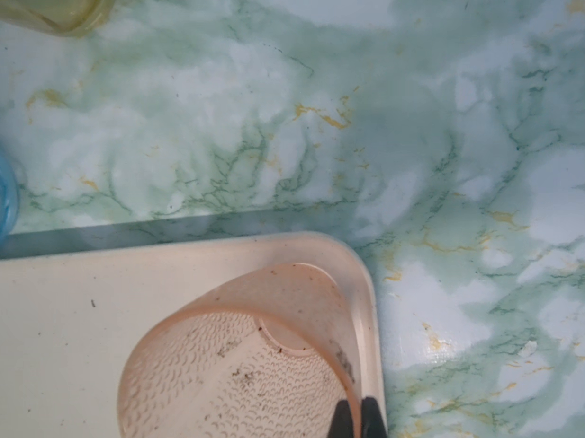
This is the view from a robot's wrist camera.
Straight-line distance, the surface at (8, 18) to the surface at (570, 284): 0.279m.
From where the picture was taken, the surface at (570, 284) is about 0.141m away.
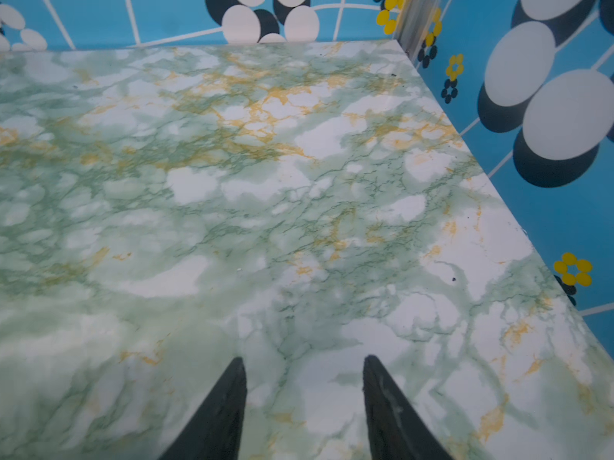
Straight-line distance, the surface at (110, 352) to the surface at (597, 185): 0.425m.
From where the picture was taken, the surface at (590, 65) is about 0.231m away.
